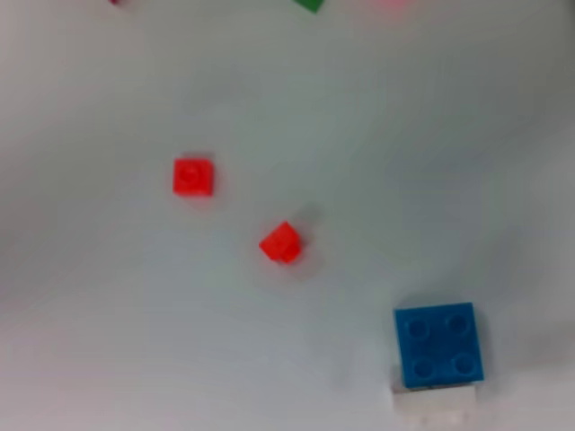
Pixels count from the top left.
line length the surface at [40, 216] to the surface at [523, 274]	0.21 meters
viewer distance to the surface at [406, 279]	0.23 meters
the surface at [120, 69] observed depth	0.26 meters
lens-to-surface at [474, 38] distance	0.25 meters
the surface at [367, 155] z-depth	0.24 meters
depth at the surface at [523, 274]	0.23 meters
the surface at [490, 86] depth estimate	0.24 meters
